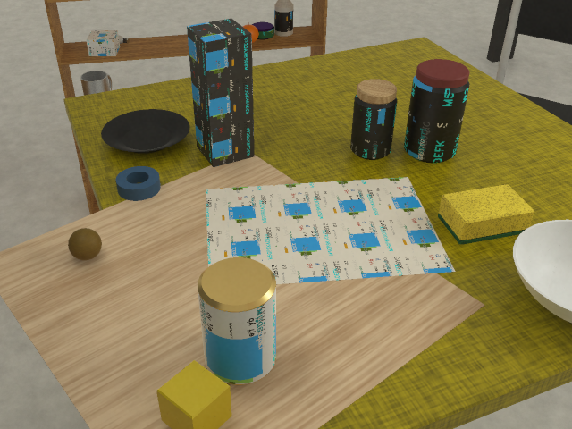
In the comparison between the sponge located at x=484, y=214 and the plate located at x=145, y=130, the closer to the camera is the sponge.
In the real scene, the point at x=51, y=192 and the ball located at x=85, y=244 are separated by 1.896 meters, point to point.
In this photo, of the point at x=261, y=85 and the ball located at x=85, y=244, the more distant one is the point at x=261, y=85.
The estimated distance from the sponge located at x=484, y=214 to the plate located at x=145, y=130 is 0.552 meters.
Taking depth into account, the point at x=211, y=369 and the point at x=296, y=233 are 0.252 meters apart.
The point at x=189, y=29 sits 0.879 meters from the camera.
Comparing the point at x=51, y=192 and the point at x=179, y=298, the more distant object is the point at x=51, y=192.
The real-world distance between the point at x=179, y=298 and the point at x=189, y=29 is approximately 0.385 meters.
